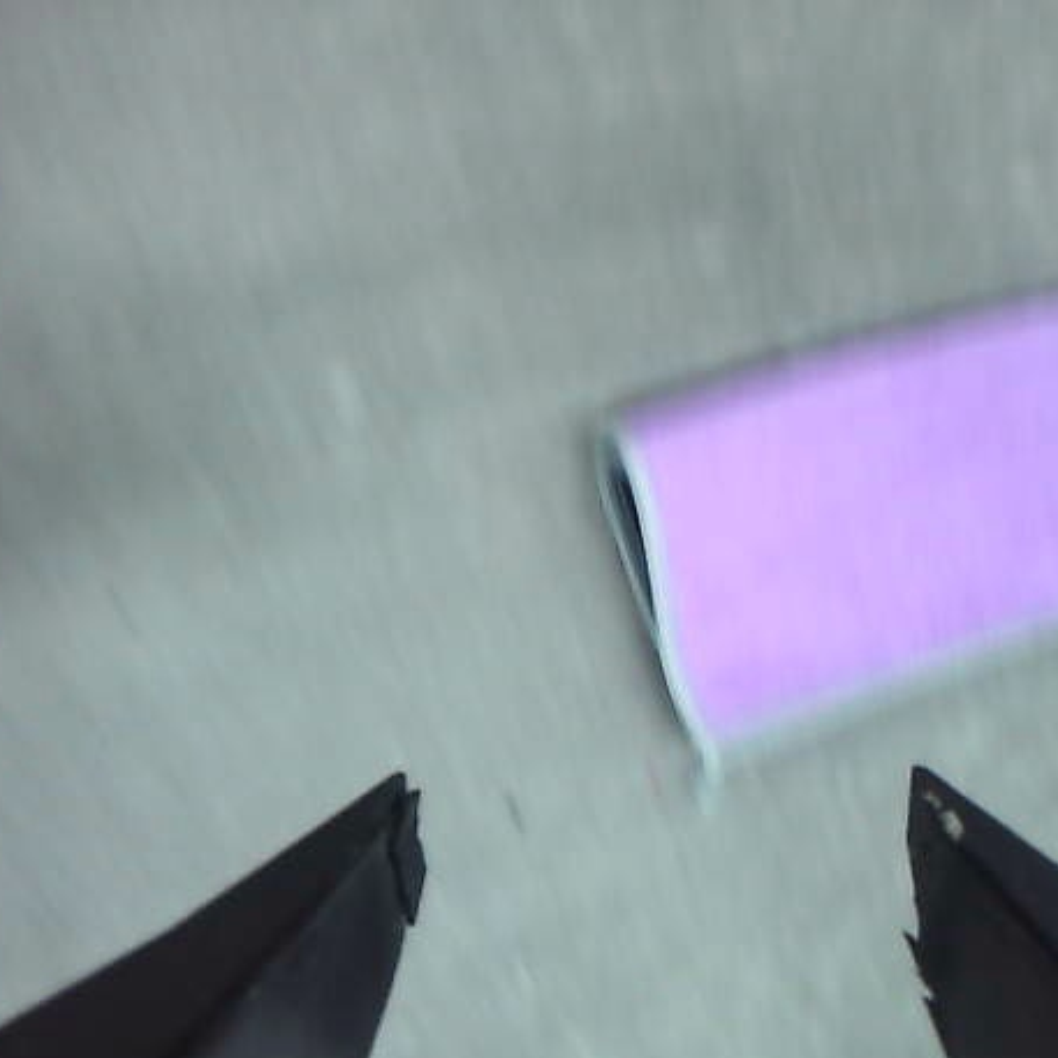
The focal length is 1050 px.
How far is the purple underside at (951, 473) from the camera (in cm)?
35.8
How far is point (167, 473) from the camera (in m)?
0.292
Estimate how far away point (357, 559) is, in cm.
30.7
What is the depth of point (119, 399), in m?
0.289
